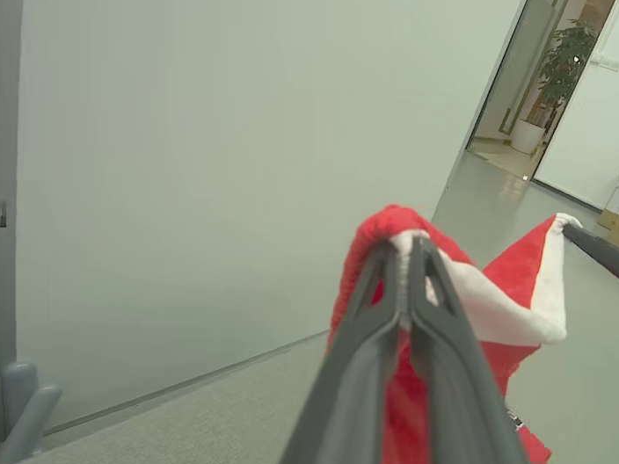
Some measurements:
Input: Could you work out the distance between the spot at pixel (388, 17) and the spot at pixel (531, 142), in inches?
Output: 152.8 in
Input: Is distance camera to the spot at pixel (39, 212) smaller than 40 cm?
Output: no
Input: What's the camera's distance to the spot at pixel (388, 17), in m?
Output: 0.781 m
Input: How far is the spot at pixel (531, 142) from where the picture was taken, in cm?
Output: 401.0 cm
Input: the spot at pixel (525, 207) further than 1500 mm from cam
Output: yes
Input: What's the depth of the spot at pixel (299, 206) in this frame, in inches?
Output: 35.1 in
